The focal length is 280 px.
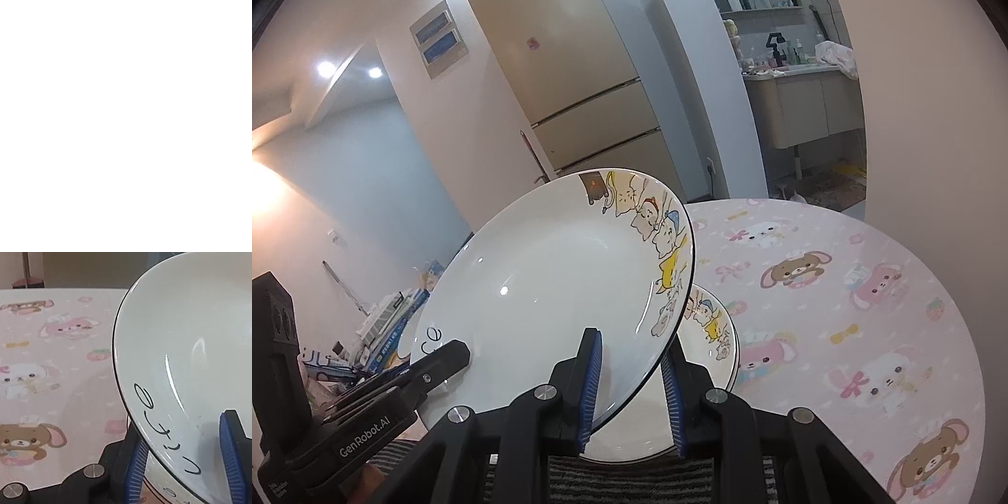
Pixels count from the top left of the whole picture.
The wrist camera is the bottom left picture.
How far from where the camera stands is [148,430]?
10.5 centimetres

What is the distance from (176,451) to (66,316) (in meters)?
0.37

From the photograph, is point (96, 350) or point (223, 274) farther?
point (96, 350)

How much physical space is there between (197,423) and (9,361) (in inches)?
11.62

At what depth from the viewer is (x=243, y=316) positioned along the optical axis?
17.6 cm

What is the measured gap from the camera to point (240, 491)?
0.07 metres

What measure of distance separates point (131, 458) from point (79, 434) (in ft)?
0.65

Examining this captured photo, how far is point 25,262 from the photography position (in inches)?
54.23

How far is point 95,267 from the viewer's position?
1.25 meters

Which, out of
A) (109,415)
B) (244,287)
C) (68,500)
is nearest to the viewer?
(68,500)

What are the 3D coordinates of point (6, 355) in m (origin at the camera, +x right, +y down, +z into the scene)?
(-0.168, -0.026, 0.356)

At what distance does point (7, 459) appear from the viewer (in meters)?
0.25

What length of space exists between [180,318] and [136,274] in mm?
1257

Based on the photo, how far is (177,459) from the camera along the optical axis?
0.336 ft

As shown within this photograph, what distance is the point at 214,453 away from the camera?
4.66 inches

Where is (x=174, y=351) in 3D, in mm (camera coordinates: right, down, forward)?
(27, -15, 151)

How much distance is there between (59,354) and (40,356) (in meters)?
0.03

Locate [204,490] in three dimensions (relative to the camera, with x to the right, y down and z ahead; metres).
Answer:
(0.027, 0.042, 0.092)

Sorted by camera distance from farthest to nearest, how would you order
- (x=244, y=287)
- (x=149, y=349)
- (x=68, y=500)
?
1. (x=244, y=287)
2. (x=149, y=349)
3. (x=68, y=500)

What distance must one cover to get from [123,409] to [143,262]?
1142 mm

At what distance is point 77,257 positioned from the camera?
3.925 ft

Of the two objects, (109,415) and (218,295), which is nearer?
(218,295)

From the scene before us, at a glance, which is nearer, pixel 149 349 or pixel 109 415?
pixel 149 349
